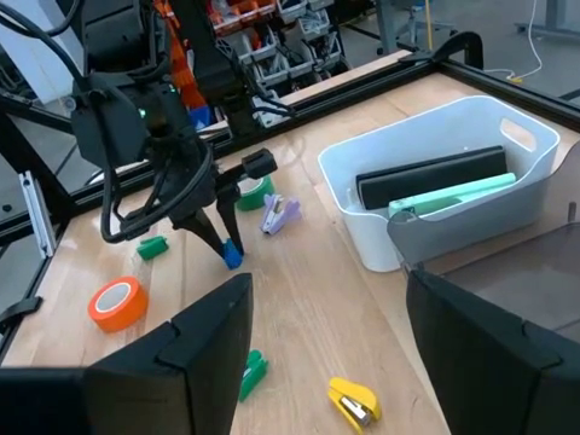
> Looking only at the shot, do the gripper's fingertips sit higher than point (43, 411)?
yes
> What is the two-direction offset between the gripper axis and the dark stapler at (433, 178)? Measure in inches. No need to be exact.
right by 5, then down by 2
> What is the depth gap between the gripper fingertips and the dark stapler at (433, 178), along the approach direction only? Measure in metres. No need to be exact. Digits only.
0.29
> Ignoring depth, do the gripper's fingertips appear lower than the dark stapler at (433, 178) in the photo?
yes
